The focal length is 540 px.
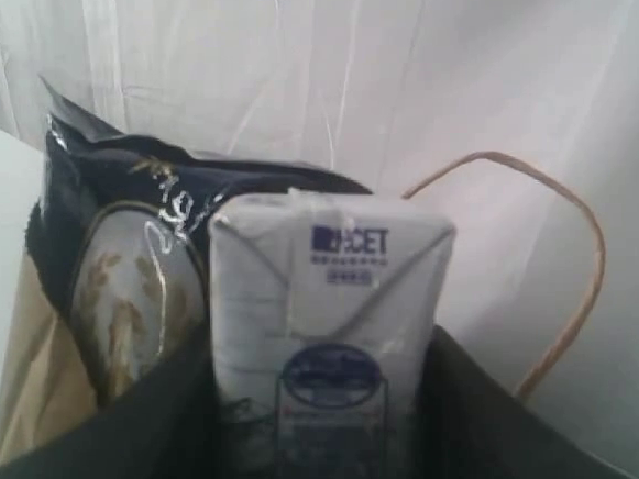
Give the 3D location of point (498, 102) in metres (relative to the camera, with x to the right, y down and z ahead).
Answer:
(0.147, -0.112, 0.440)

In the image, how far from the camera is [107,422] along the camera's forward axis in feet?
0.235

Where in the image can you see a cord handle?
[582, 316]

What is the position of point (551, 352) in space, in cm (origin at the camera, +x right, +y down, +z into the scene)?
(21.4, 10.4, 50.6)

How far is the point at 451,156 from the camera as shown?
48.5cm

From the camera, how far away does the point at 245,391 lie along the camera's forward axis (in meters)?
0.085

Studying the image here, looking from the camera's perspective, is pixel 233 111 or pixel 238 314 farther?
pixel 233 111

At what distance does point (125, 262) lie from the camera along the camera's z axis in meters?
0.129

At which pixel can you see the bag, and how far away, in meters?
(24, 392), 0.151 meters

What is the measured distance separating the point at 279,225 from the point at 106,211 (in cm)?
6.9

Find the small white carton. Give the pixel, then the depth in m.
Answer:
(332, 305), 0.083 m

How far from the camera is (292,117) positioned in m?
0.556

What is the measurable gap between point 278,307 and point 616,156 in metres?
0.403

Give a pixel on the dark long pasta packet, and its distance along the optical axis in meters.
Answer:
(119, 260), 0.130 meters

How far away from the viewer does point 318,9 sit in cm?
48.3

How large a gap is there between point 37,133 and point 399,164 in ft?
1.895

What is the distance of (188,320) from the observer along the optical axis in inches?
4.97

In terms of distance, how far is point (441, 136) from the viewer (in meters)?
0.480

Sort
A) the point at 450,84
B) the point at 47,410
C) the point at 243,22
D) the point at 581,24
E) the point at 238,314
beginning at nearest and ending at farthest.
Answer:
the point at 238,314
the point at 47,410
the point at 581,24
the point at 450,84
the point at 243,22

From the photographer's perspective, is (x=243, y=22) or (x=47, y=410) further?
(x=243, y=22)

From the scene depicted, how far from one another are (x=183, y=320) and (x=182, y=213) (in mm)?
25
